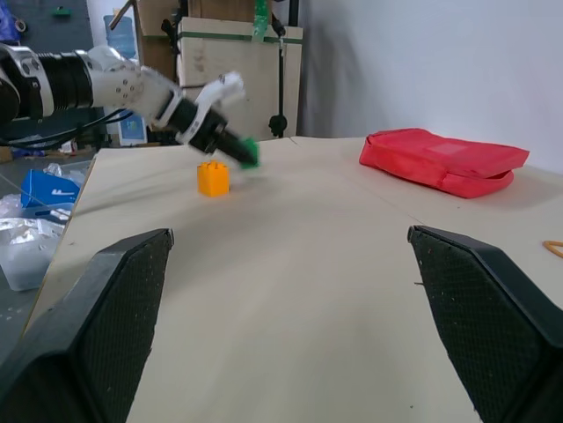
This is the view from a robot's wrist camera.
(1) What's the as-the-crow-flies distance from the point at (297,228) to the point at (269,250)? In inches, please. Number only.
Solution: 2.4
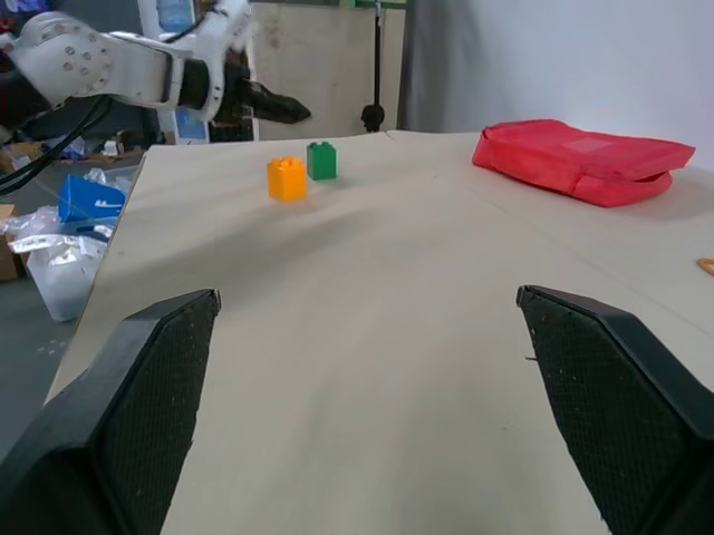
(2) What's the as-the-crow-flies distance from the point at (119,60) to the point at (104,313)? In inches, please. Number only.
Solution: 8.1
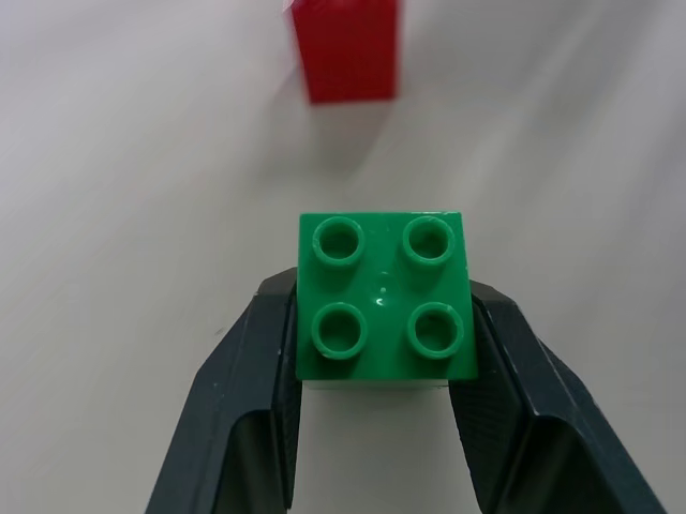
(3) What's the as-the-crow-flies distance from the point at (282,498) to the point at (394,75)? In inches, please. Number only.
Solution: 5.2
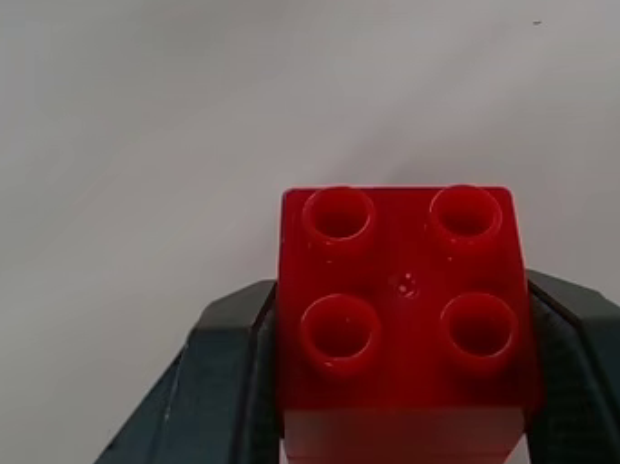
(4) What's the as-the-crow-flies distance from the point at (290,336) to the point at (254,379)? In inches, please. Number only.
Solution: 0.5
